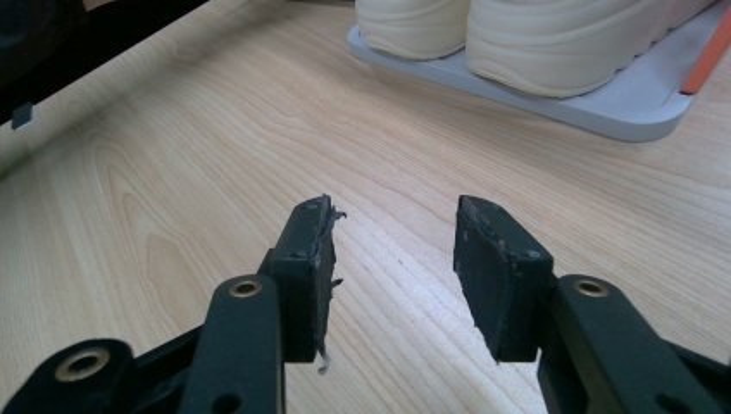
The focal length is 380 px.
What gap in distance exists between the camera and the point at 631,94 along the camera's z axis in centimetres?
20.0

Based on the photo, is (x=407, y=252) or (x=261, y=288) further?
(x=407, y=252)

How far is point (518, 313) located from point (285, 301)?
46mm

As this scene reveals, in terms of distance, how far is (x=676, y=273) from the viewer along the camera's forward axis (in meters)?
0.153

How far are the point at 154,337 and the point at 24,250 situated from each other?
15.5 cm

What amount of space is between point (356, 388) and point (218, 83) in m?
0.298

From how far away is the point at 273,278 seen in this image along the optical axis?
2.87 inches

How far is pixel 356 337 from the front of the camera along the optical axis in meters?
0.171

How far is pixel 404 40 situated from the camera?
251mm

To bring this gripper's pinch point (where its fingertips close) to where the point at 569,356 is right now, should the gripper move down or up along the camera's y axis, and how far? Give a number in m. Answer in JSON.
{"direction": "down", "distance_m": 0.019}

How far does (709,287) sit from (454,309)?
3.90 inches

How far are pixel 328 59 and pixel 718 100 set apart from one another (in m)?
0.260

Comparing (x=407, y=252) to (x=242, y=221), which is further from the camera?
(x=242, y=221)

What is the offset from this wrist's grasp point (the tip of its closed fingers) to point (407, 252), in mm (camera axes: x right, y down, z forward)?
(13, 17, 77)

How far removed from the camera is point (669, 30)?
22.3cm

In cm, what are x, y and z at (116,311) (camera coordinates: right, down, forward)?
(-14.3, 6.0, 21.5)

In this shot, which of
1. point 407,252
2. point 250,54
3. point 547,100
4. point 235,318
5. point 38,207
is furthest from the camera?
point 250,54

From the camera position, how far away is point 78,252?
0.253 meters

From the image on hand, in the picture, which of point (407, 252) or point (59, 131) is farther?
point (59, 131)

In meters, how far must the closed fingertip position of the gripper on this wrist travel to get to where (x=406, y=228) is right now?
0.088

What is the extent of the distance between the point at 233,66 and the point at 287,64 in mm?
61

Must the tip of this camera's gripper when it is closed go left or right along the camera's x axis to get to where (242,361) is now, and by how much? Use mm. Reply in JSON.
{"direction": "left", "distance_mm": 26}

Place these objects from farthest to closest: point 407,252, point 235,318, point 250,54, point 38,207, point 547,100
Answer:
point 250,54, point 38,207, point 547,100, point 407,252, point 235,318

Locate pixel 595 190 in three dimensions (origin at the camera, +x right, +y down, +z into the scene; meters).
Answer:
(0.114, -0.008, 0.184)

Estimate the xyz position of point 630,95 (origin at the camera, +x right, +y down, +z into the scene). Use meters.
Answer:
(0.143, -0.060, 0.200)

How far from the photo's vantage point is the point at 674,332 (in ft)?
0.461

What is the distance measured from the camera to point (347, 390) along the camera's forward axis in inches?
6.21
